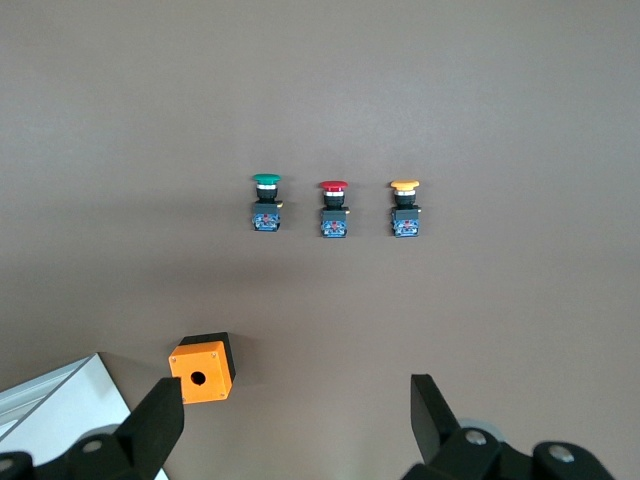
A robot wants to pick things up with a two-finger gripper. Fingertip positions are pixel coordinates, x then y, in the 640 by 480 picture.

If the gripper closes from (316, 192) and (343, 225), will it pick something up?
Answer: No

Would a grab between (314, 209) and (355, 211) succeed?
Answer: Yes

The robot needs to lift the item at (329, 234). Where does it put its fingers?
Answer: [[315, 209], [354, 209]]

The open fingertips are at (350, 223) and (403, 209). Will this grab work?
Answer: No

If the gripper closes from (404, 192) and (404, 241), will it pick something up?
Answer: No

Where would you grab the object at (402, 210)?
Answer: [[384, 208], [423, 206]]

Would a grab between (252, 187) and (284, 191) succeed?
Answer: Yes

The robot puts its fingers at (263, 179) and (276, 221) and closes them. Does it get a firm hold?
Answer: No

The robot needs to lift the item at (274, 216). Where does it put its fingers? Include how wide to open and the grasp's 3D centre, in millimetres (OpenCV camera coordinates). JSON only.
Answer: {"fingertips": [[249, 201], [289, 203]], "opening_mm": 57, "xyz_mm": [-75, -56, 551]}

